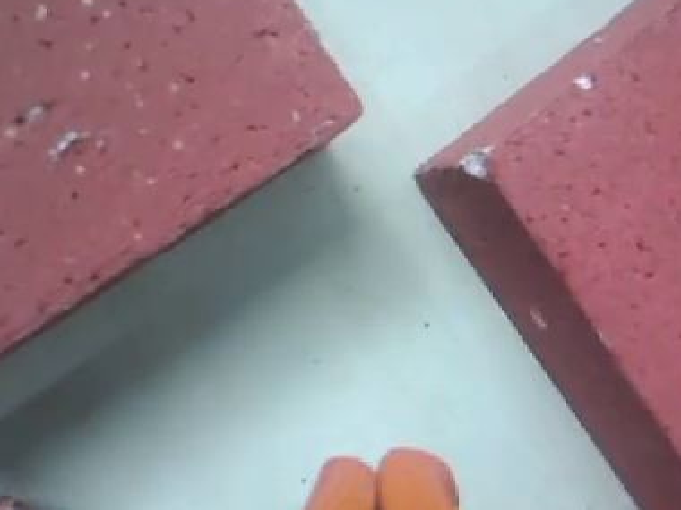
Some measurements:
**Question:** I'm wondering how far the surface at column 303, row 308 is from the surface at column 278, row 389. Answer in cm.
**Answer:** ~2.1 centimeters

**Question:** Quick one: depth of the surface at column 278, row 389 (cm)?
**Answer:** Maybe 22.4 centimeters.

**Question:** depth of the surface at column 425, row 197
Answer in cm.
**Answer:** 23.3 centimeters, roughly.

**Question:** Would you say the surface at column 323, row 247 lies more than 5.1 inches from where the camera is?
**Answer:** yes

